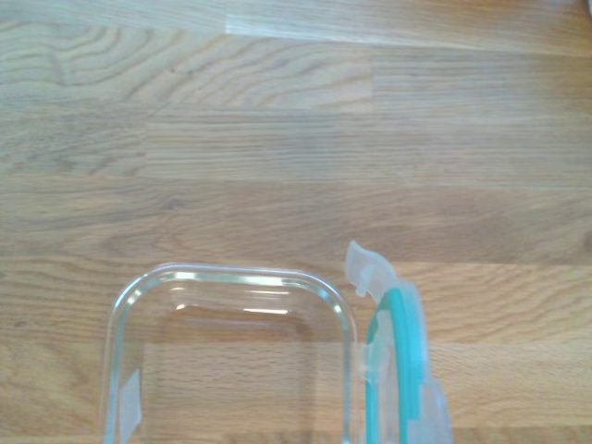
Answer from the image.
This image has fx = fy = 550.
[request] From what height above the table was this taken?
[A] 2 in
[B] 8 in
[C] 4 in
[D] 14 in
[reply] D
